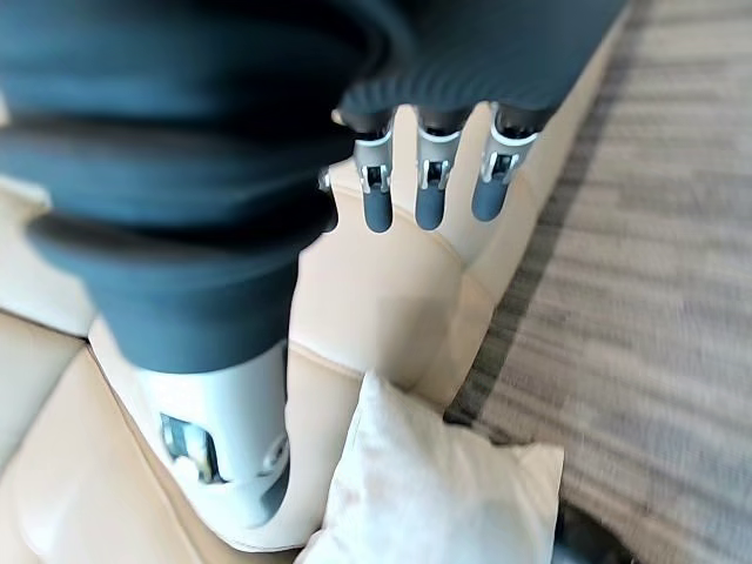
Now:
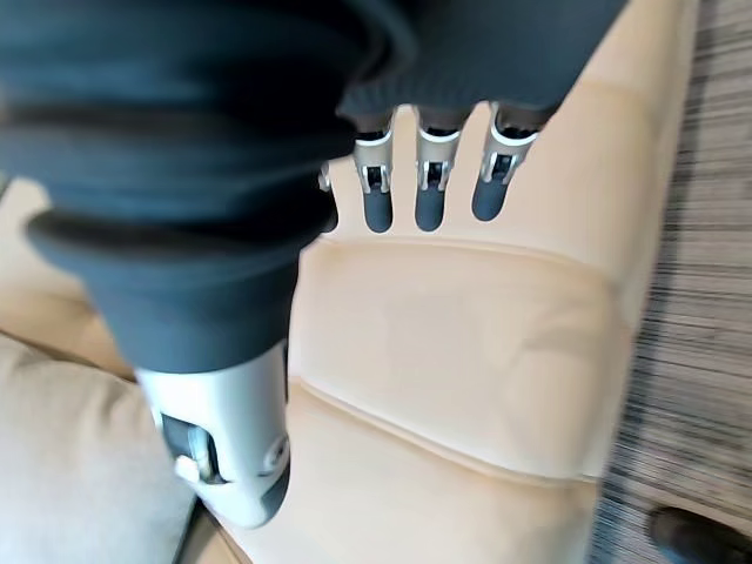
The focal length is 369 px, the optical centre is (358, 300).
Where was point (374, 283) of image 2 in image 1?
hidden
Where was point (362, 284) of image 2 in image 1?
hidden
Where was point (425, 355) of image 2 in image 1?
hidden
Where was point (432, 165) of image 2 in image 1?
on the gripper
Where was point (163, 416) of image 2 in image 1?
on the gripper
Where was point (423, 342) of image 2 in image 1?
hidden
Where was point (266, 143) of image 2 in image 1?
on the gripper
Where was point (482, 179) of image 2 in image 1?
on the gripper
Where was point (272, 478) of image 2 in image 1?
on the gripper
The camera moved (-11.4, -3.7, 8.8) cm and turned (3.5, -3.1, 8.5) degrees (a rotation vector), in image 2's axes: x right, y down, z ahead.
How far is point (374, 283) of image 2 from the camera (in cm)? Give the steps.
Match in image 1: hidden, so can't triangulate
Depth by eye ~ 39.2 cm
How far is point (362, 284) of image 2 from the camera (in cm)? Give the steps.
Match in image 1: hidden, so can't triangulate
Depth by eye ~ 40.1 cm
